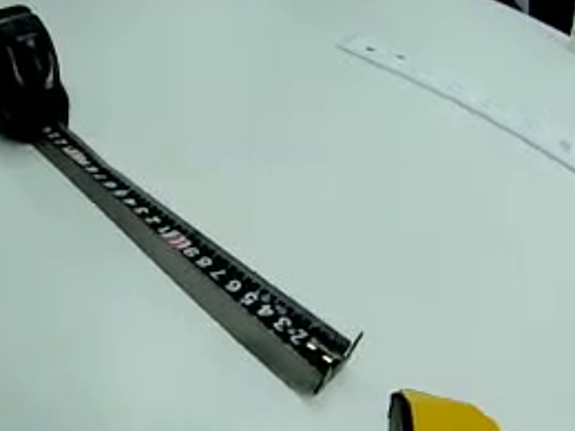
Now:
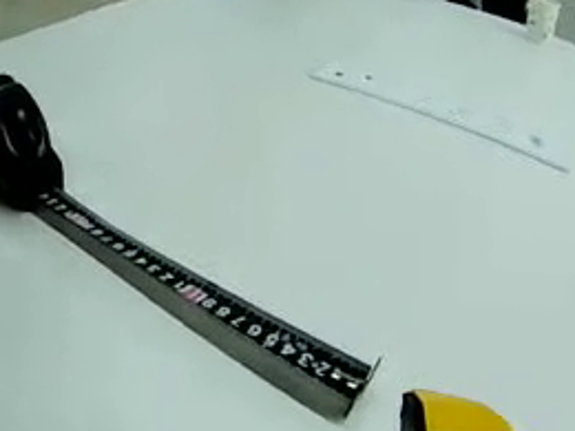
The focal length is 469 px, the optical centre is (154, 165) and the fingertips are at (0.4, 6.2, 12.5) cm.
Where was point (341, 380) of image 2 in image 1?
[316, 351]
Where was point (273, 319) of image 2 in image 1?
[255, 277]
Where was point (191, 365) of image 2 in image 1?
[170, 318]
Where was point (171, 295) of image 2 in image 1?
[155, 239]
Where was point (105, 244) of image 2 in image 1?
[98, 181]
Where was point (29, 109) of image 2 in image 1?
[41, 40]
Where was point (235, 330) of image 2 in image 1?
[214, 283]
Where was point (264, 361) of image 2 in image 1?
[240, 321]
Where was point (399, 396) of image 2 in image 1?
[386, 394]
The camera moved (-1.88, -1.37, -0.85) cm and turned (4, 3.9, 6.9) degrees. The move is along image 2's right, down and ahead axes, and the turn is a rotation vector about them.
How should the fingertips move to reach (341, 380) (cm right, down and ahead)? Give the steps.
Match in image 1: (316, 351)
Lens distortion: too large to triangulate
Depth ≈ 18.2 cm
Right of the camera ≈ 8.3 cm
Down from the camera ≈ 9.6 cm
Offset = (right, down, depth) - fingertips = (8.3, 9.6, 18.2) - (0.4, 6.2, 12.5) = (7.9, 3.4, 5.7) cm
Would closing now pinch that exact spot? no
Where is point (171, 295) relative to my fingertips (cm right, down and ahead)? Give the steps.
Match in image 1: (155, 239)
Lens distortion: small
Corrected for the turn = (155, 239) rotated by (-4, -3.9, -6.9) degrees = (134, 274)
Parallax in x = 134 - 171 = -37 px
Pixels from centre = 134 - 154 = -20 px
Depth = (focal length * move right - pixels from centre * move ahead) / parallax = (469 * (-1.88) - (-20) * (-0.85)) / (-37) = (-881.72 - 17) / (-37) = -898.72 / (-37) = 24.3 cm
Right of the camera ≈ 0.9 cm
Down from the camera ≈ 6.9 cm
Offset = (right, down, depth) - fingertips = (0.9, 6.9, 24.3) - (0.4, 6.2, 12.5) = (0.5, 0.7, 11.8) cm
Would closing now pinch that exact spot? no
